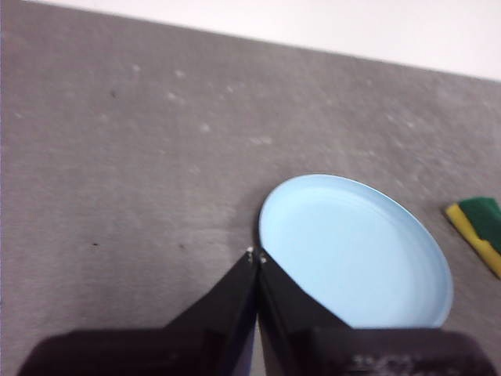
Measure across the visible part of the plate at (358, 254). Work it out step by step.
Actual span: about 20.5 cm
Edges: (275, 189), (444, 318)
Span in pixels = sqrt((444 - 275)^2 + (318 - 189)^2) = 213 px
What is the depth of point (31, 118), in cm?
40.1
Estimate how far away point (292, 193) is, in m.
0.397
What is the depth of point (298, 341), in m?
0.064
